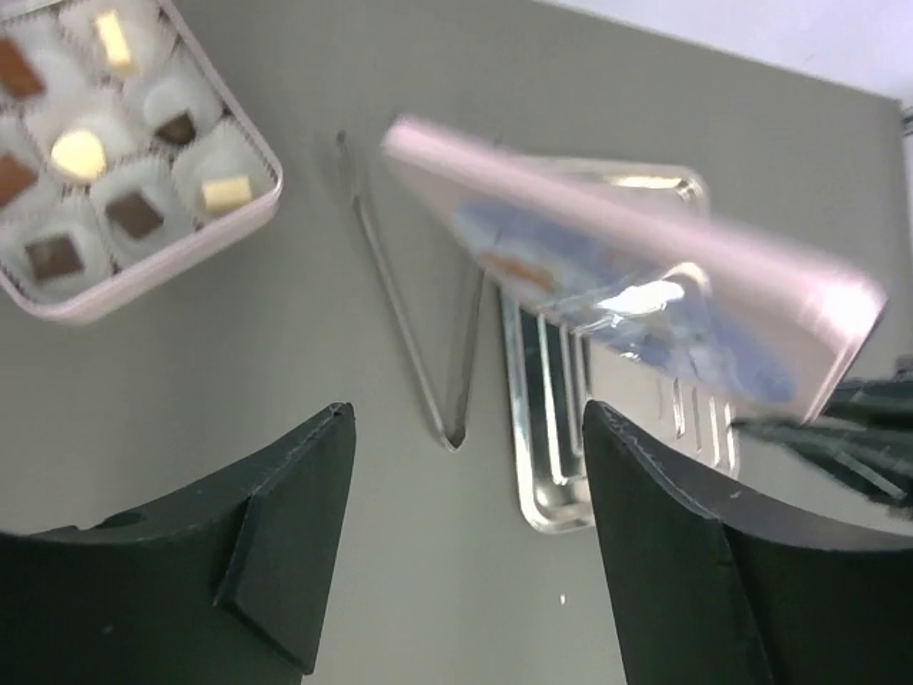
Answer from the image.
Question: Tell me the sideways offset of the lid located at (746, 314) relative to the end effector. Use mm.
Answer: Roughly 85 mm to the right.

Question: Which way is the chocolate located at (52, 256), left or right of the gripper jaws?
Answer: My answer: left.

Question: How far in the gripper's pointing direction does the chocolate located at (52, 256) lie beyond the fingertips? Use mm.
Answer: Something like 199 mm.

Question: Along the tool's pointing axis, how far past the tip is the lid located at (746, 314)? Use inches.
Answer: About 1.4 in.

